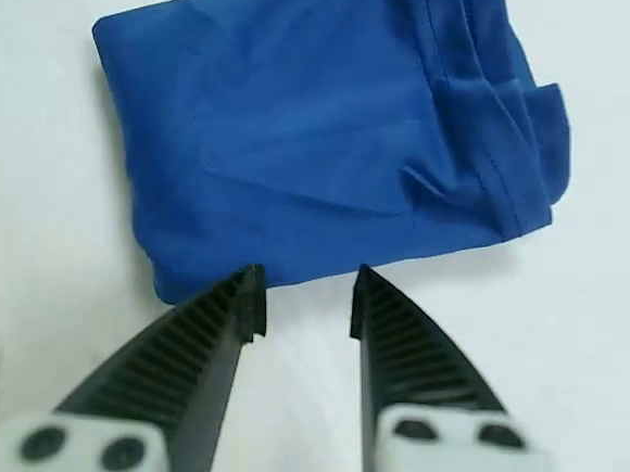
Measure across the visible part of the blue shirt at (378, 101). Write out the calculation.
Real span: about 15.6 cm
Edges: (125, 154), (529, 70)
Span in pixels = sqrt((529 - 125)^2 + (154 - 70)^2) = 413 px
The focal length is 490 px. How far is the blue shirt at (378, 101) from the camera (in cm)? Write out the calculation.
Depth = focal length * real span / span in pixels = 490 * 15.6 / 413 = 18.5 cm
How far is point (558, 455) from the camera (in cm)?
17.4
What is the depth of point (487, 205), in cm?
17.4
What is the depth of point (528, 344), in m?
0.18
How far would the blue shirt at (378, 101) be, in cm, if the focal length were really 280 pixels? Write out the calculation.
Depth = focal length * real span / span in pixels = 280 * 15.6 / 413 = 10.6 cm
